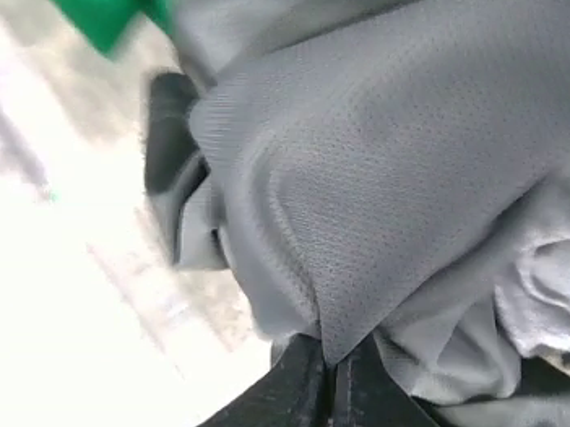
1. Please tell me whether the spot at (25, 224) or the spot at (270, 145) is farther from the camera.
the spot at (25, 224)
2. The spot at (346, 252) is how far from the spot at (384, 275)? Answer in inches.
~0.4 inches
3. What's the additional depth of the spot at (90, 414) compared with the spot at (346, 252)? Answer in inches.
~7.0 inches
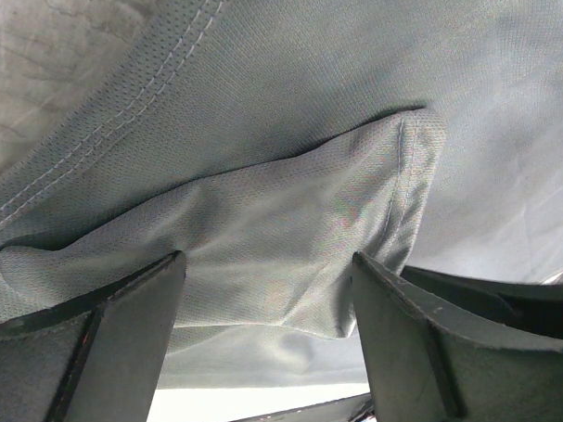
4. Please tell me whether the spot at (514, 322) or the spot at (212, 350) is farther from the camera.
the spot at (212, 350)
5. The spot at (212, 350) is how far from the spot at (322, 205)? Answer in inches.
~4.6 inches
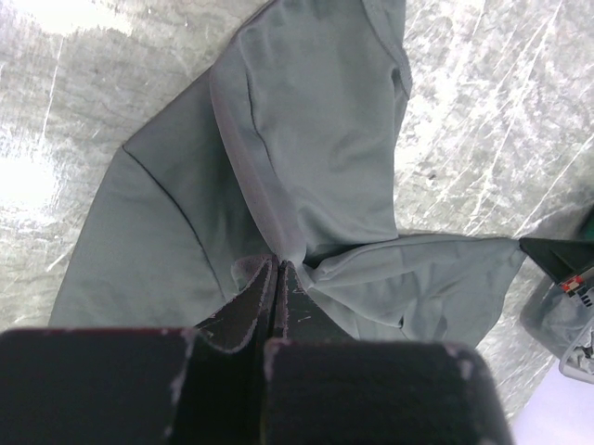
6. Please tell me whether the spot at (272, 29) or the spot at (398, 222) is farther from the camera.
the spot at (398, 222)
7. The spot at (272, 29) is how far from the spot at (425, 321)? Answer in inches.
~14.3 inches
